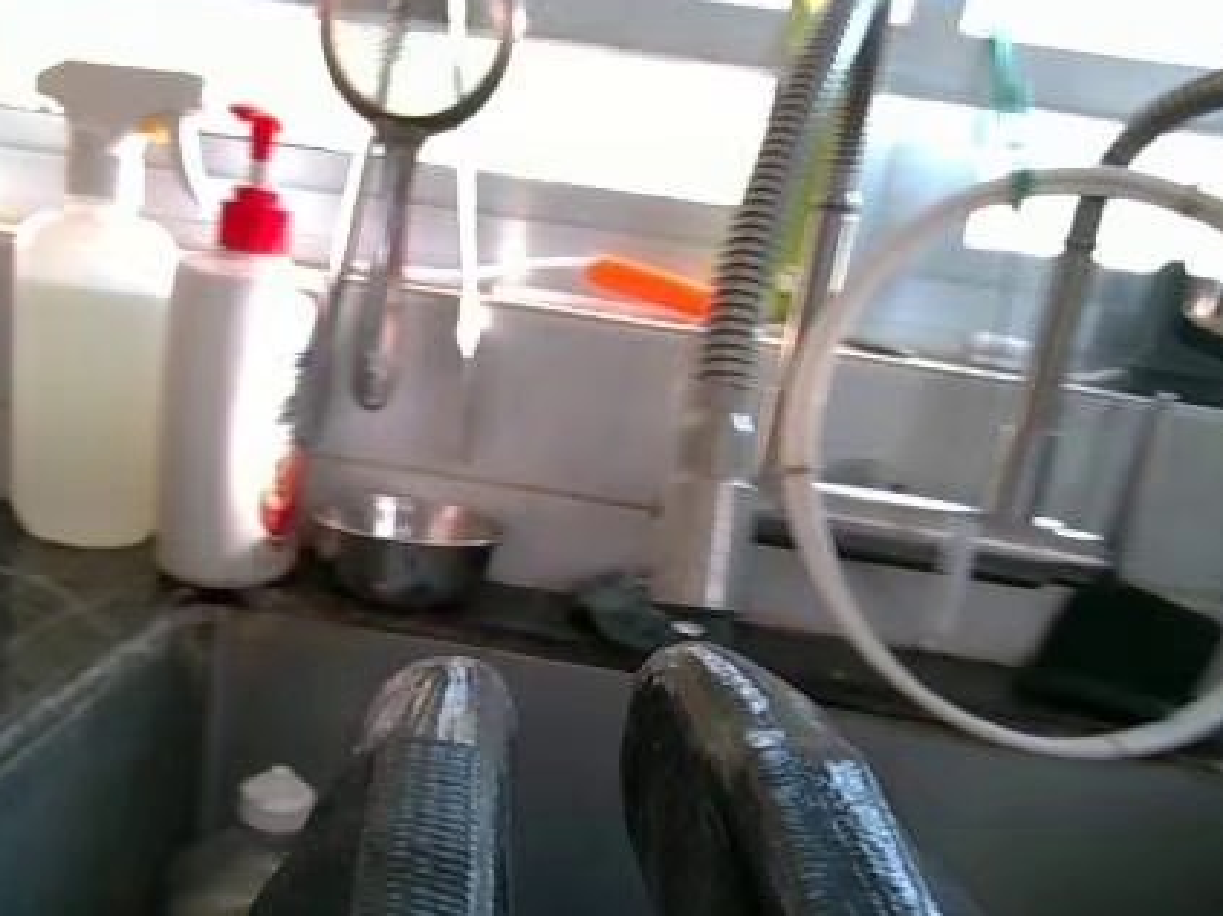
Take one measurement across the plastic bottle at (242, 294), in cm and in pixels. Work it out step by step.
Actual span ≈ 19.3 cm
Edges: (221, 588), (256, 110)
Span in pixels = √((256 − 221)² + (588 − 110)²) = 479 px
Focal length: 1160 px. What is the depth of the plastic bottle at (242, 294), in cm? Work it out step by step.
Distance from the camera = focal length × actual span / span in pixels = 1160 × 19.3 / 479 = 46.7 cm
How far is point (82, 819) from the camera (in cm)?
38.0
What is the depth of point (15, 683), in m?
0.37
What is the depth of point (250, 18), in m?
0.51
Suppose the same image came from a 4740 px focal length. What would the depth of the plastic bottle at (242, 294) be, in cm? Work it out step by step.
Distance from the camera = focal length × actual span / span in pixels = 4740 × 19.3 / 479 = 191.0 cm
